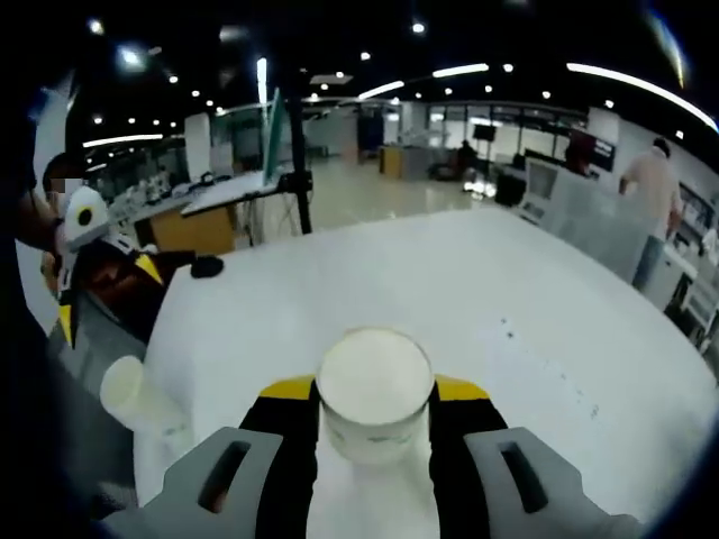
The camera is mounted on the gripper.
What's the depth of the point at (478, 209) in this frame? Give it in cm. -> 88.5 cm
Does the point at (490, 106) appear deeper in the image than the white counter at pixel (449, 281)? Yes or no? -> Yes
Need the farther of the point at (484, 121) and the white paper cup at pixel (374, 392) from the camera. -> The point at (484, 121)
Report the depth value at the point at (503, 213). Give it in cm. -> 87.1 cm
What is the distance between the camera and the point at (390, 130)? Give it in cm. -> 572.0 cm
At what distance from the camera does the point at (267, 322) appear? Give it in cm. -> 35.2 cm
